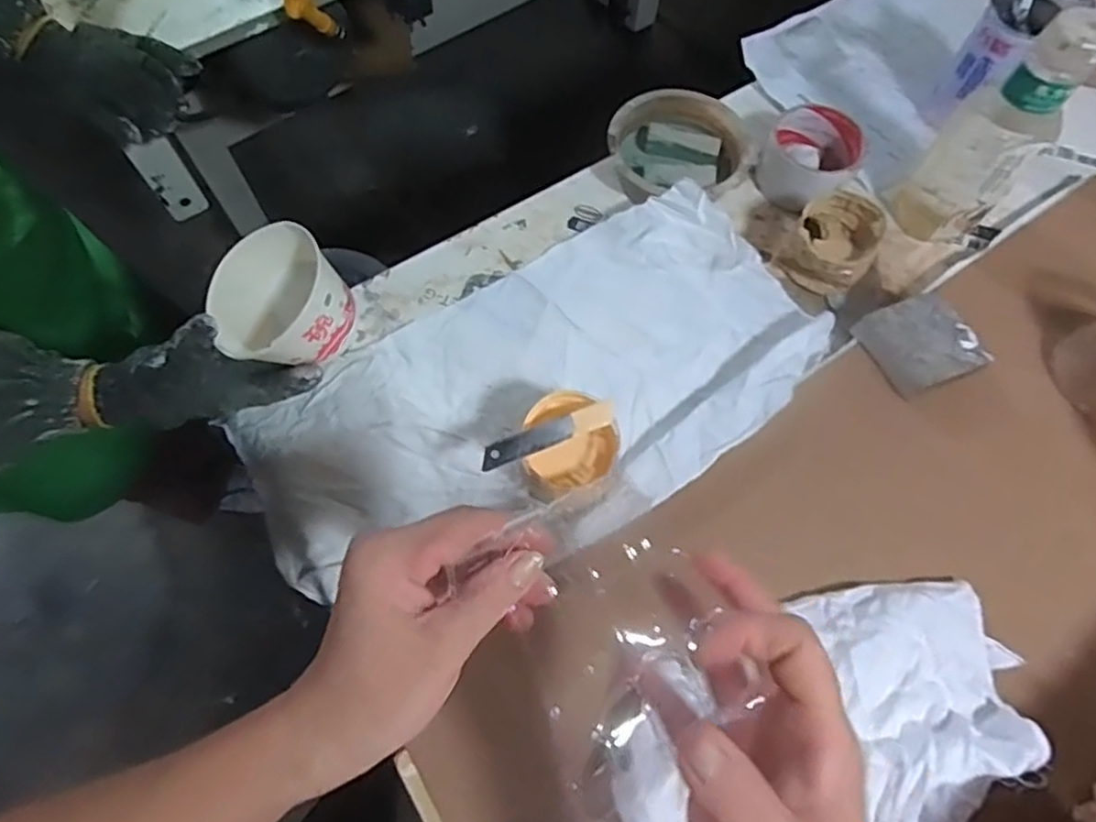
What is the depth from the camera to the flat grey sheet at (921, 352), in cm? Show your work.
Opposite edges: (889, 304), (950, 382)
True size across the view ~ 7.5 cm
Size in pixels = sqrt((950 - 889)**2 + (382 - 304)**2) = 99 px
Focal length ~ 690 px
Distance = focal length * true size / size in pixels = 690 * 7.5 / 99 = 52.3 cm
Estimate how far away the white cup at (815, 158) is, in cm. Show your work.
Opposite edges: (839, 111), (775, 206)
True size across the view ~ 10.2 cm
Size in pixels = sqrt((839 - 775)**2 + (206 - 111)**2) = 115 px
Distance = focal length * true size / size in pixels = 690 * 10.2 / 115 = 61.2 cm
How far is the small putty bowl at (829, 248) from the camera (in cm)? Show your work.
Opposite edges: (871, 195), (798, 287)
True size across the view ~ 9.7 cm
Size in pixels = sqrt((871 - 798)**2 + (287 - 195)**2) = 117 px
Distance = focal length * true size / size in pixels = 690 * 9.7 / 117 = 57.2 cm
